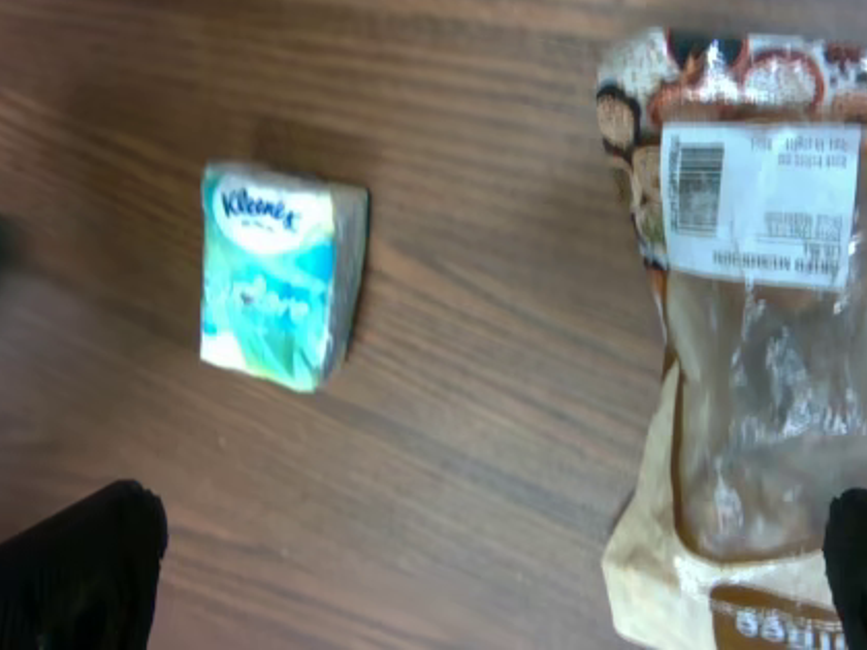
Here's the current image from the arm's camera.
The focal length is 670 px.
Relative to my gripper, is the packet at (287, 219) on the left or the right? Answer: left
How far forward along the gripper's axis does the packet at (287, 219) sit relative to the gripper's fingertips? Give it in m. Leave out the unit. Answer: 0.136
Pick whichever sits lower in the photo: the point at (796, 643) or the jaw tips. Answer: the point at (796, 643)
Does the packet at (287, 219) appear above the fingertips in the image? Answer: yes
